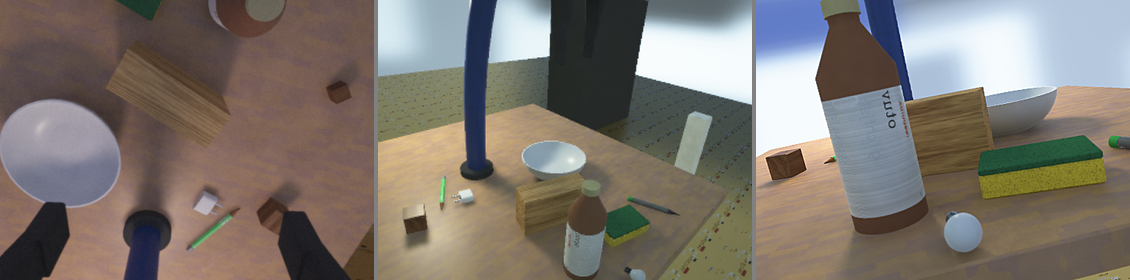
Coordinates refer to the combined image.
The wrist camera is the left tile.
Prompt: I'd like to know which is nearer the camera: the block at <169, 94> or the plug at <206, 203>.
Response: Going with the block.

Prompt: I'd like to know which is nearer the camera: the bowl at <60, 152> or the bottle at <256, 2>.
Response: Going with the bottle.

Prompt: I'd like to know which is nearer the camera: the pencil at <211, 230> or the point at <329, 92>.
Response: Going with the point at <329, 92>.

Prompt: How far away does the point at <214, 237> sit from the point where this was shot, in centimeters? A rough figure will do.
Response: 60 cm.

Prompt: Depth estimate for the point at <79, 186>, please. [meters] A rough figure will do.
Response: The camera is 0.53 m from the point at <79, 186>.

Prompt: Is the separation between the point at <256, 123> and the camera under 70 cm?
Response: yes

